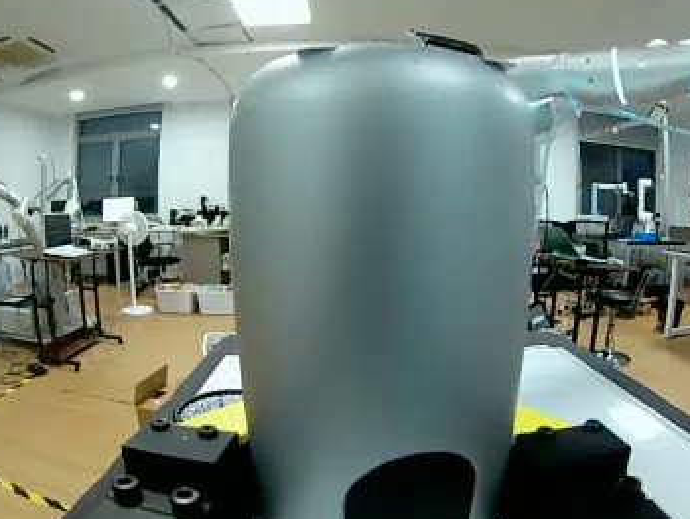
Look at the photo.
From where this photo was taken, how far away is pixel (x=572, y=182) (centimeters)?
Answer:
Roughly 466.3 centimeters from the viewpoint.
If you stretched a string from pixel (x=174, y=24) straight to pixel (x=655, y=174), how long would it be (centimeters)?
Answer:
Close to 609.2 centimeters.
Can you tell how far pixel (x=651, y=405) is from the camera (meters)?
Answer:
Around 0.411 meters.
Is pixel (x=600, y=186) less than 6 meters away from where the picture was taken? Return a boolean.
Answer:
true
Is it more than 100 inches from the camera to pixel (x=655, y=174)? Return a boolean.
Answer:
true
